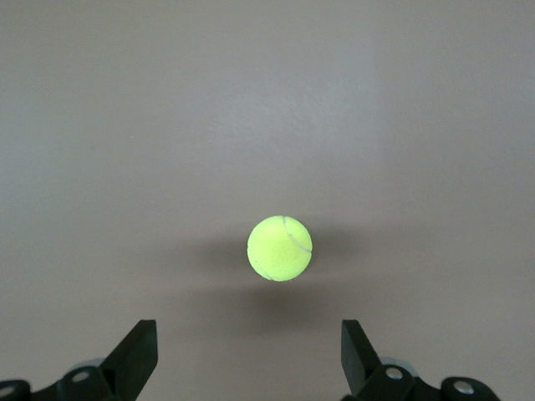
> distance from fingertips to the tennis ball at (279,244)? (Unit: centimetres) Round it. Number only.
17
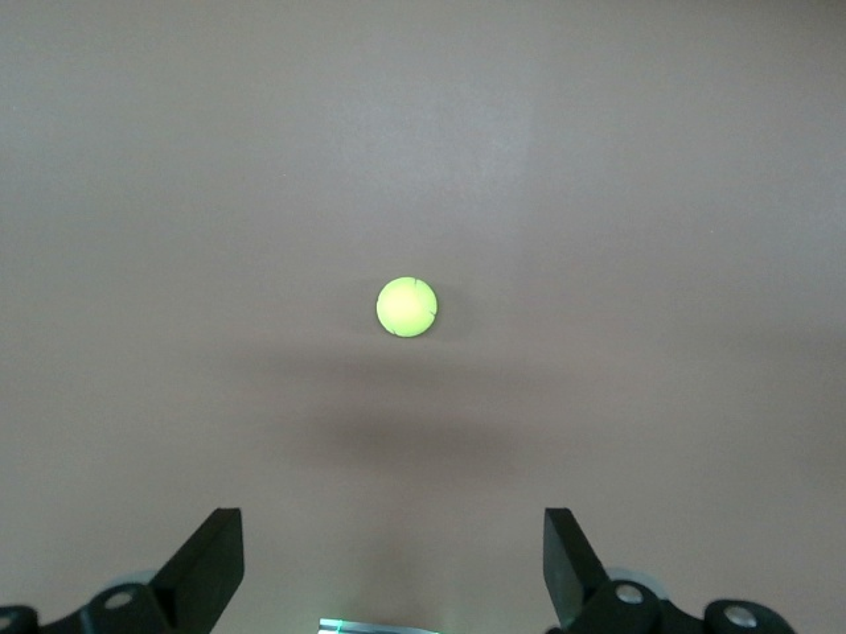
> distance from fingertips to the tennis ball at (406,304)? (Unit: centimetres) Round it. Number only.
41
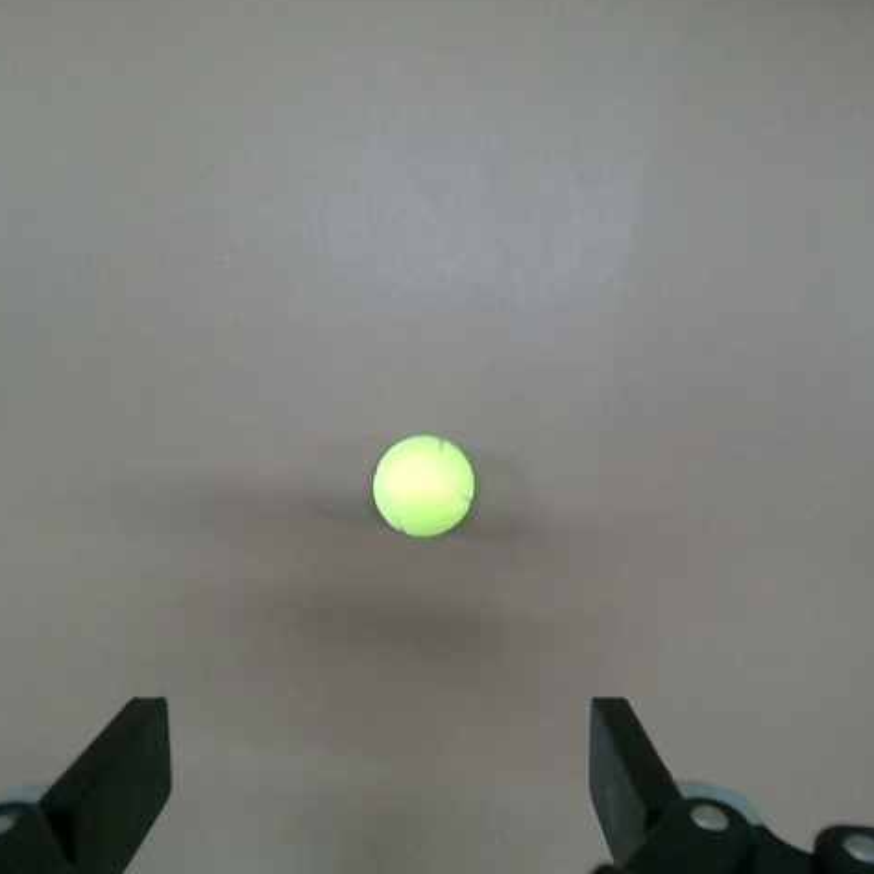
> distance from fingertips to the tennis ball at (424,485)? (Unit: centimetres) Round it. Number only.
31
